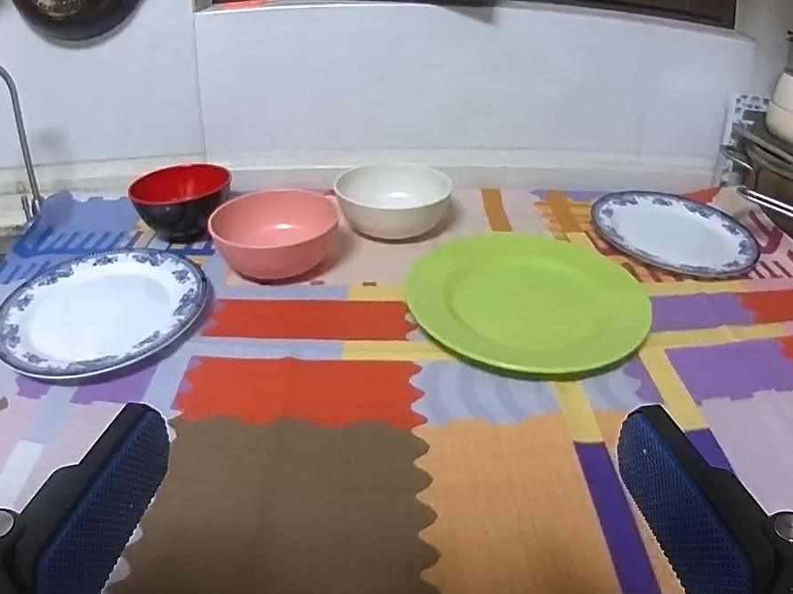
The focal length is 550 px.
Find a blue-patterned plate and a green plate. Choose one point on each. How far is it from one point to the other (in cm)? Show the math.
Blue-patterned plate: pixel (680, 235), depth ~ 58.1 cm
Green plate: pixel (526, 304), depth ~ 46.3 cm
Gap across the image ~ 22.8 cm
Depth gap = 58.1 - 46.3 = 11.8 cm
Distance = sqrt(gap across the image**2 + depth gap**2) = sqrt(22.8**2 + 11.8**2) = 25.7 cm
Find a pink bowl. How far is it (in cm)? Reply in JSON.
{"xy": [252, 227], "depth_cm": 54.0}
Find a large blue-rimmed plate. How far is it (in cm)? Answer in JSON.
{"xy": [94, 316], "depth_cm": 43.8}
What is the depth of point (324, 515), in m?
0.28
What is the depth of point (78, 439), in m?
0.31
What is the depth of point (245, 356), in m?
0.40
